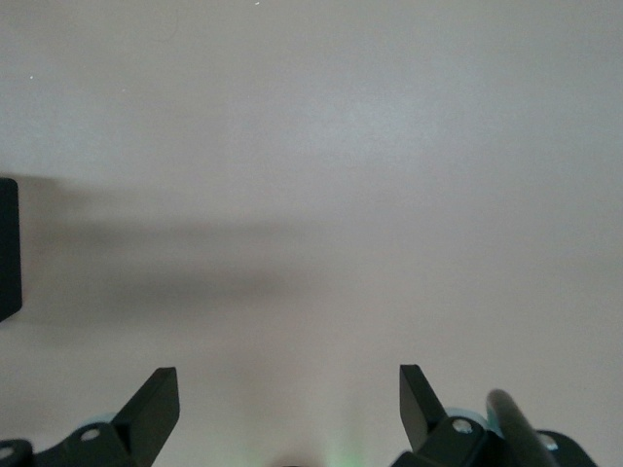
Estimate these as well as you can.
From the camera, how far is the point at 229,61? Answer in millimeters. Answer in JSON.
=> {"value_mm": 567}
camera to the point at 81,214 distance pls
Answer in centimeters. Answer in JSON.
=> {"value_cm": 61}
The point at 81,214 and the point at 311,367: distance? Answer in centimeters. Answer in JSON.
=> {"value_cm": 46}
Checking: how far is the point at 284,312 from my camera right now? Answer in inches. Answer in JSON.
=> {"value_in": 25}
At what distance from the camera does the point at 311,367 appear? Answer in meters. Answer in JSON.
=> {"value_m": 0.66}
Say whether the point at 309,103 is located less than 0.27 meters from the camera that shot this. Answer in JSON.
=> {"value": false}
